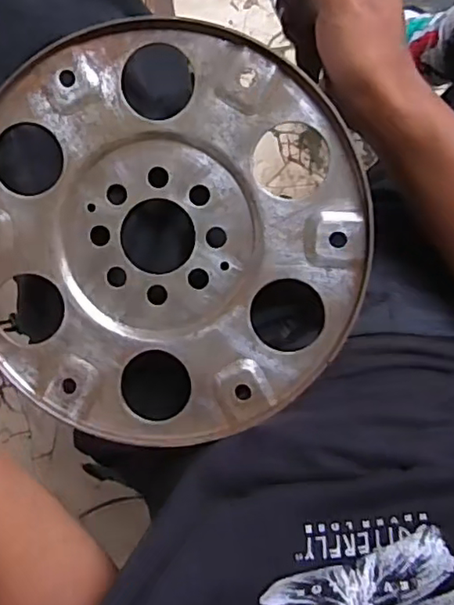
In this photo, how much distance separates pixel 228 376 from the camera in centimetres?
38.6

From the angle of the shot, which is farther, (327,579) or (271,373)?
(271,373)

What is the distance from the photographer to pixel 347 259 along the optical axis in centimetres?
37.1

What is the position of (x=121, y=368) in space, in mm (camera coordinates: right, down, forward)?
(-70, 43, 389)

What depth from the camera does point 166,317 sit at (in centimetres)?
38.6

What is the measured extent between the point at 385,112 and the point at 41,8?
0.23 metres

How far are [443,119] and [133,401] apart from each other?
294mm

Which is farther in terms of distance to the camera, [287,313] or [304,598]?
[287,313]

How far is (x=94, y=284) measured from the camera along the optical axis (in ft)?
1.27

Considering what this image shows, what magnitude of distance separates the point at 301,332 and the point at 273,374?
3.6cm

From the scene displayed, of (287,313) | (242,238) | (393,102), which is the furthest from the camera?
(287,313)

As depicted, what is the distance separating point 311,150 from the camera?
0.80 metres

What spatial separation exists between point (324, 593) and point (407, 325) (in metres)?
0.18

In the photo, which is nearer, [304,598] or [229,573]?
[304,598]

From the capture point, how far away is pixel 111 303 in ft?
1.27

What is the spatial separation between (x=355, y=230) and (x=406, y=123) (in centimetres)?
7.1

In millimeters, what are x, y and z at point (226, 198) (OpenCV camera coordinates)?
(-1, -68, 376)

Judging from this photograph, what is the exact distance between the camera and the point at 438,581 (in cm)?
27.2

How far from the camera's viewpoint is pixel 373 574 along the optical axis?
0.913ft

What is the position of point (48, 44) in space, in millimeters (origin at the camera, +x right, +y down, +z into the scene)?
(-116, -168, 366)

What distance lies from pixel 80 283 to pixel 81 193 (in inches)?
2.35

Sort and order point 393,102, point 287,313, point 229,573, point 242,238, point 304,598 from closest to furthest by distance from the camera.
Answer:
1. point 304,598
2. point 229,573
3. point 393,102
4. point 242,238
5. point 287,313

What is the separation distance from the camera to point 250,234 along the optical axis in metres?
0.38
